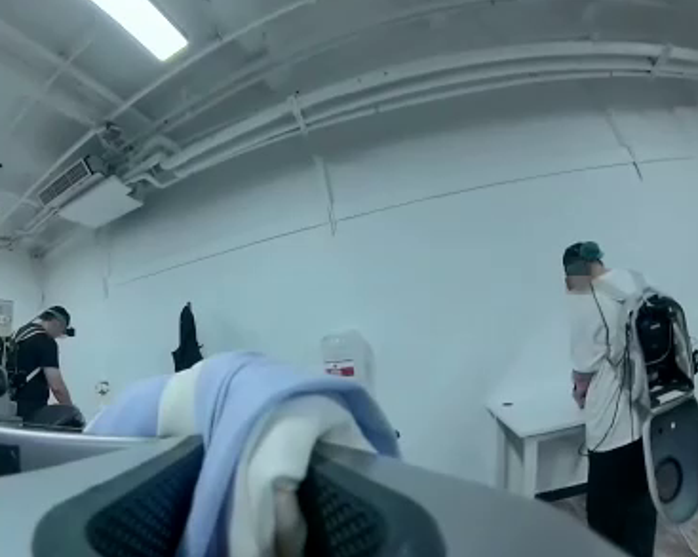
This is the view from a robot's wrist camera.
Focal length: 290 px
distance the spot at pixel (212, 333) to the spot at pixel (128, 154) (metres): 1.69
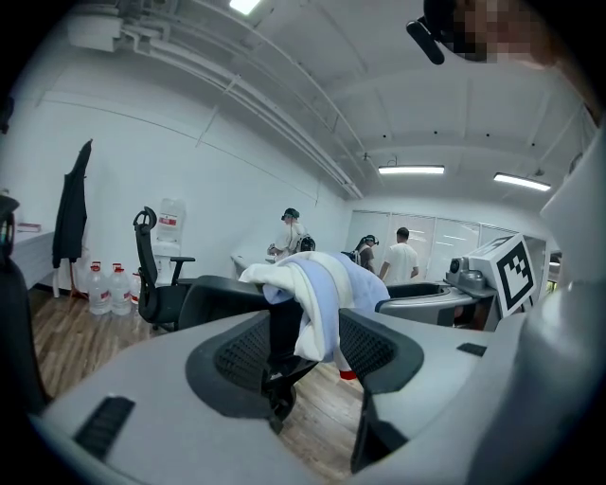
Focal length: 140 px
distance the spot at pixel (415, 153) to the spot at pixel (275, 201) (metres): 3.03
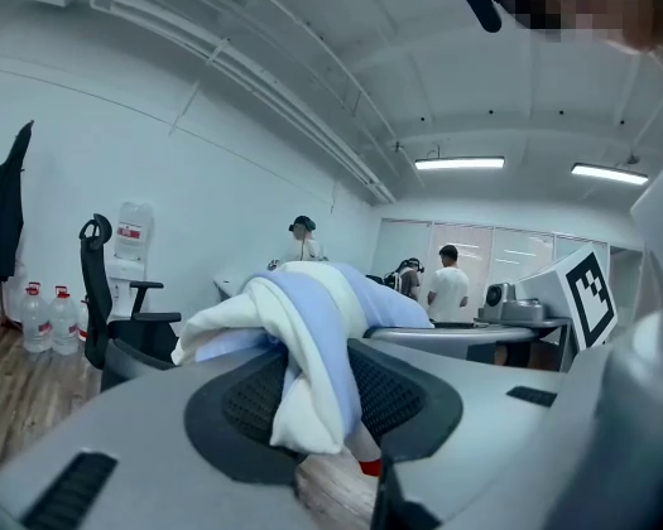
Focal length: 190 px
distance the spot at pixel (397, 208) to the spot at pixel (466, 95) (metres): 2.23
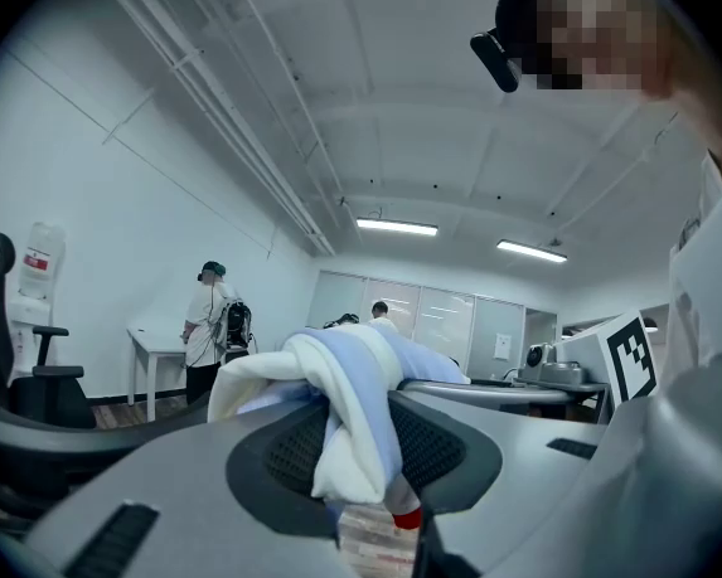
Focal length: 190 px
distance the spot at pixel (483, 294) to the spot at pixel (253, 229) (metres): 3.90
